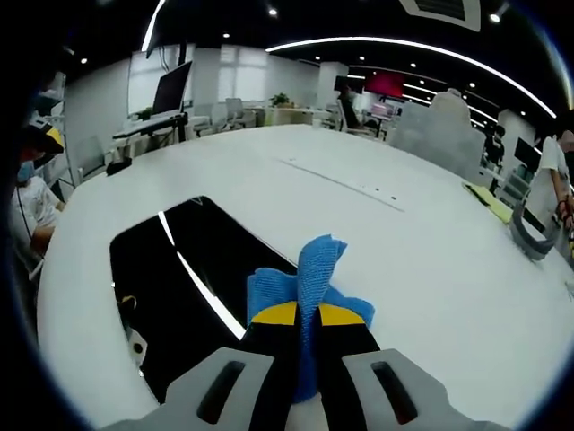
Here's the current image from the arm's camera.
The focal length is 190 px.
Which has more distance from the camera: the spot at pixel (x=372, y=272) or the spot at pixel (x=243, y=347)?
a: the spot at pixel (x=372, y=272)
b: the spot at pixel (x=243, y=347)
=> a
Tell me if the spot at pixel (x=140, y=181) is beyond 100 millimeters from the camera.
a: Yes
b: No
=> a
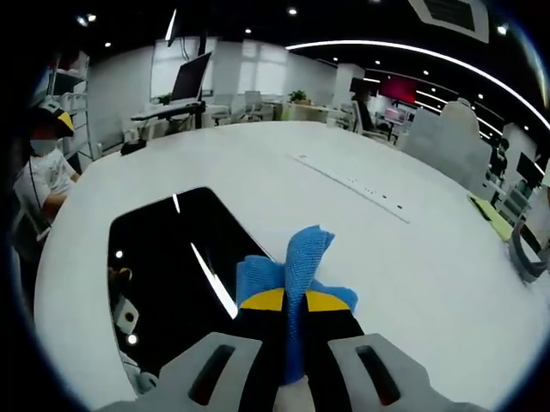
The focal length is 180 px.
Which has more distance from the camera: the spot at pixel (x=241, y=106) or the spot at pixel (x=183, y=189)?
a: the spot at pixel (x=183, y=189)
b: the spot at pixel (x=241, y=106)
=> b
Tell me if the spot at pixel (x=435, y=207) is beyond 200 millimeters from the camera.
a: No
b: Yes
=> b
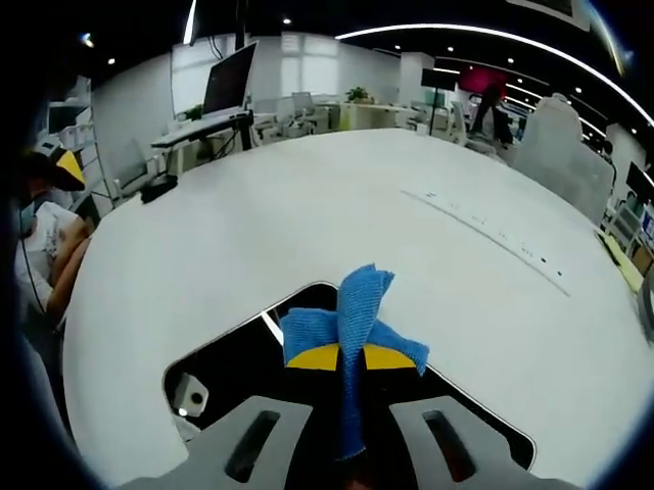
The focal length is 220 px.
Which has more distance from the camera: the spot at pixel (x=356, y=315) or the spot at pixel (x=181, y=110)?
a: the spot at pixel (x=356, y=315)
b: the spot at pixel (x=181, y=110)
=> b
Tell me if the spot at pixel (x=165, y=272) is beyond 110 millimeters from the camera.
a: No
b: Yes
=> b
